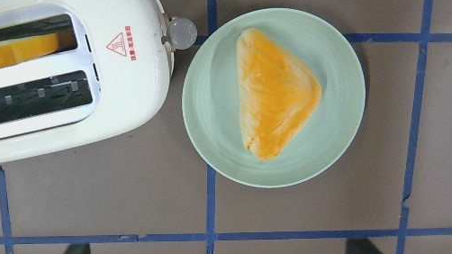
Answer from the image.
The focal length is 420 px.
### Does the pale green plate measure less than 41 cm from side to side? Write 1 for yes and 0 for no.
1

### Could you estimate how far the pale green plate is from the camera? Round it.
46 cm.

